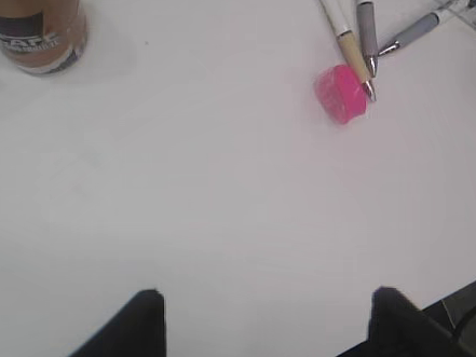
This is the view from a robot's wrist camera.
Counting only the direction the gripper points, the coffee is ahead of the jaw tips by 17.7 centimetres.
With respect to the gripper tips, the lateral displacement of the small pink block is 5.1 centimetres to the right.
You point straight at the coffee after moving 12.1 centimetres to the left and 6.2 centimetres up.
Looking down the gripper's axis, the fingertips are behind the small pink block by 25.9 centimetres.
